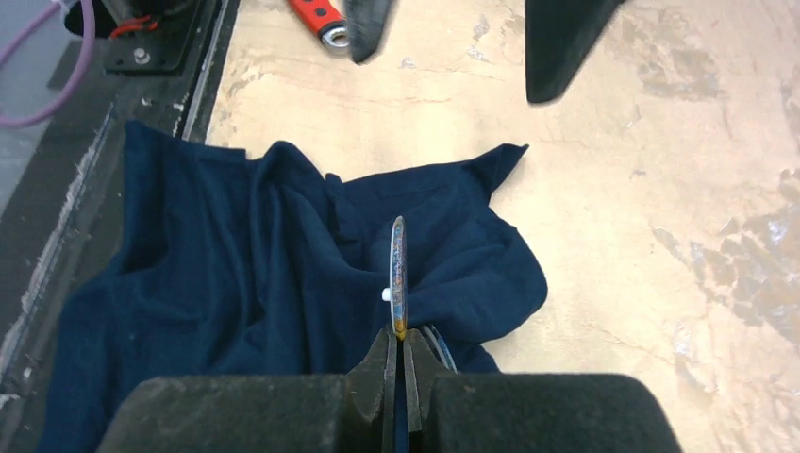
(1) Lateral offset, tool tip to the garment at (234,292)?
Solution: Left 110mm
